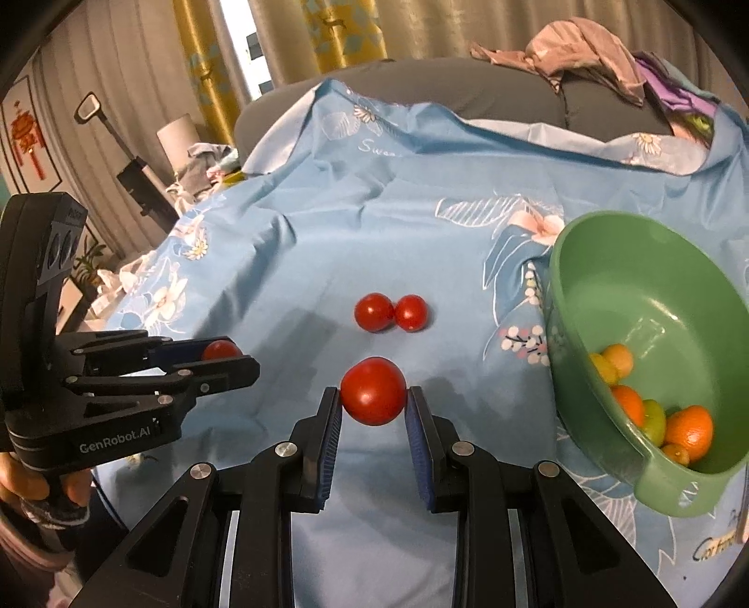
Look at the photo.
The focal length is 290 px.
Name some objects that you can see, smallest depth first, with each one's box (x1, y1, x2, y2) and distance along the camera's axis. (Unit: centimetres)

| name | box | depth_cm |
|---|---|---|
| yellow citrus fruit | [589, 353, 619, 386] | 13.1 |
| blue floral cloth | [98, 81, 749, 608] | 33.3 |
| white cylindrical lampshade | [157, 114, 200, 172] | 76.7 |

